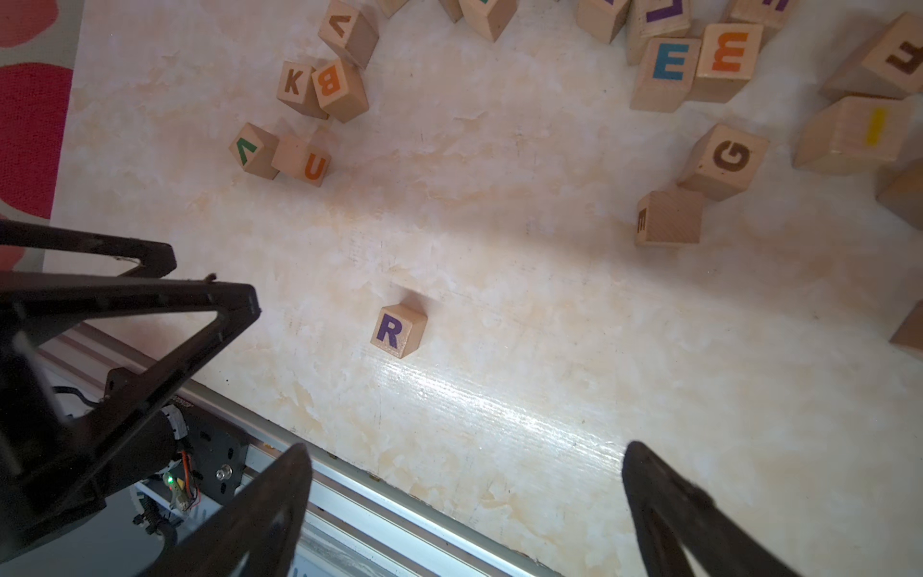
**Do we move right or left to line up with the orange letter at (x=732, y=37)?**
right

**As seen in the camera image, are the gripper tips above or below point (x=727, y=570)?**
above

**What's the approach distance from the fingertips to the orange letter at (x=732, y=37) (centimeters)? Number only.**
16.9

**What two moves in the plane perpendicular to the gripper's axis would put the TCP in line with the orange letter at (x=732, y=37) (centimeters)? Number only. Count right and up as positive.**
(15.8, 12.3)

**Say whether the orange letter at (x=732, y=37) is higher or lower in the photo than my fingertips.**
higher

